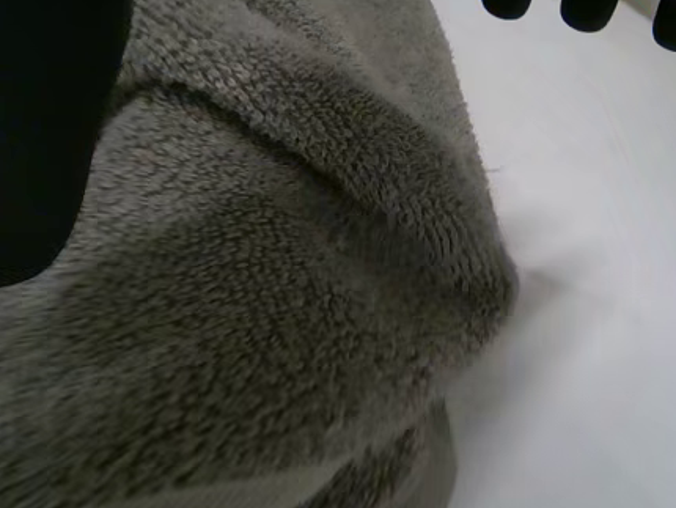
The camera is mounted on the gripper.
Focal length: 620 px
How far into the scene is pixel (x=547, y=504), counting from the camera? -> Looks like 6.7 in.
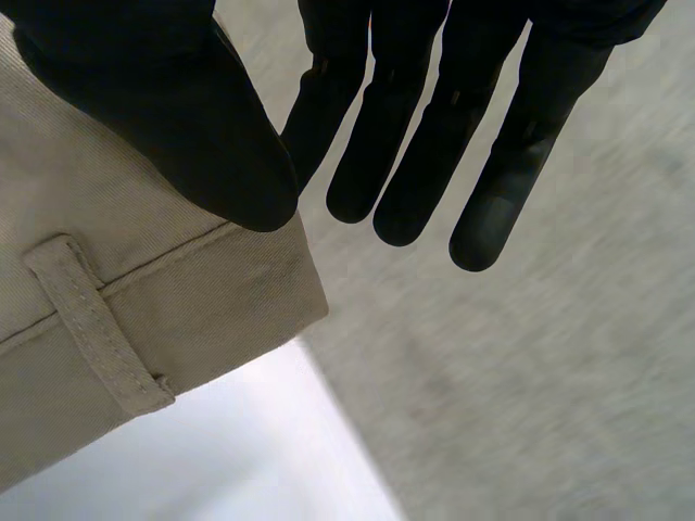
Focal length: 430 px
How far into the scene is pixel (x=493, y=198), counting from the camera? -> Looks like 4.7 in.
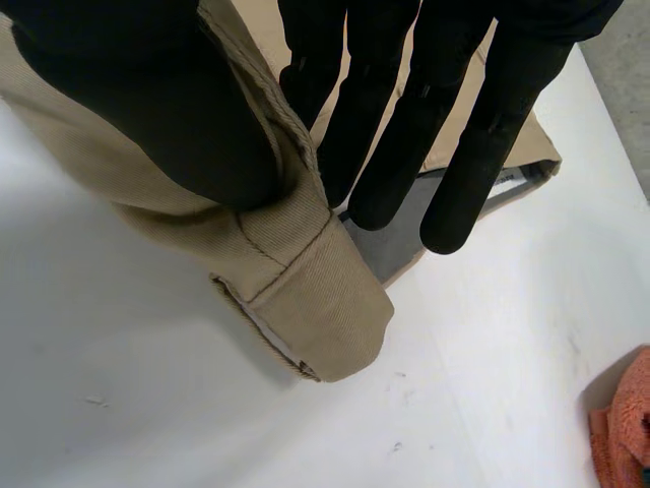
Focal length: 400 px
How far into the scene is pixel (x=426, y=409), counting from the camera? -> Looks like 8.3 in.
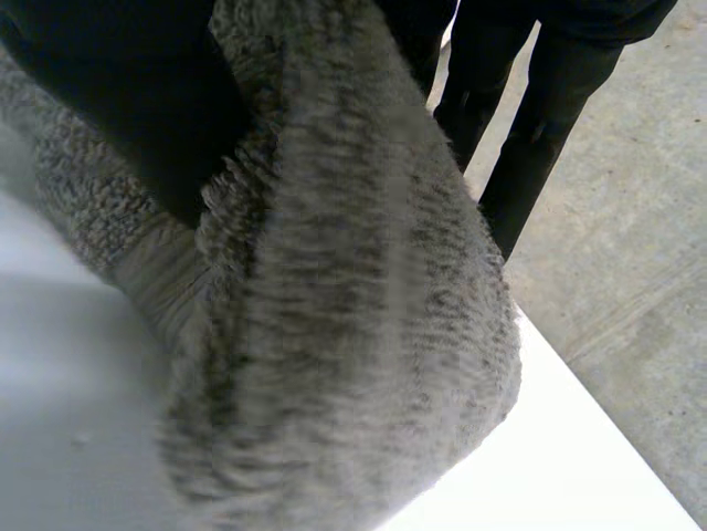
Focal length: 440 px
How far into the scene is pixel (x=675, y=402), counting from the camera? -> Looks like 19.2 in.
